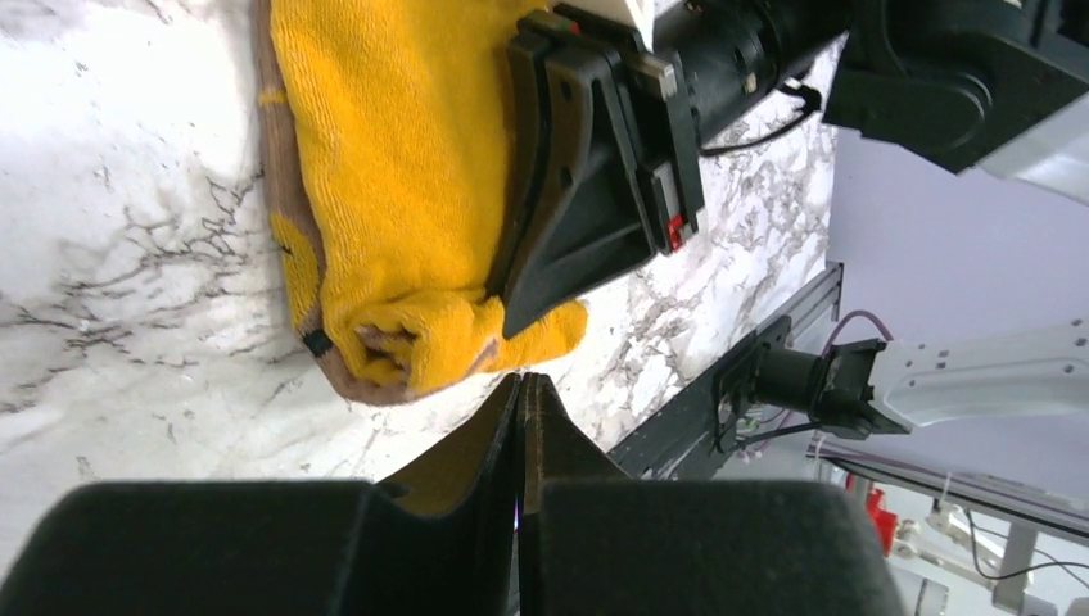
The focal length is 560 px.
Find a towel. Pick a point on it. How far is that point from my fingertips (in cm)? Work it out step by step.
Where the fingertips would meet: pixel (522, 384), depth: about 14.9 cm
Towel: pixel (387, 114), depth: about 19.8 cm
Forward = object depth - fingertip depth = 19.8 - 14.9 = 4.9 cm
Right of the fingertips: about -5.1 cm
Down from the fingertips: about -9.0 cm
Straight-line distance = sqrt(forward^2 + right^2 + down^2) = sqrt(4.9^2 + (-5.1)^2 + (-9.0)^2) = 11.4 cm
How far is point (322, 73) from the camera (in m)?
0.179
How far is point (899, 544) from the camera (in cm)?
135.8
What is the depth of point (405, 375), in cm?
19.5
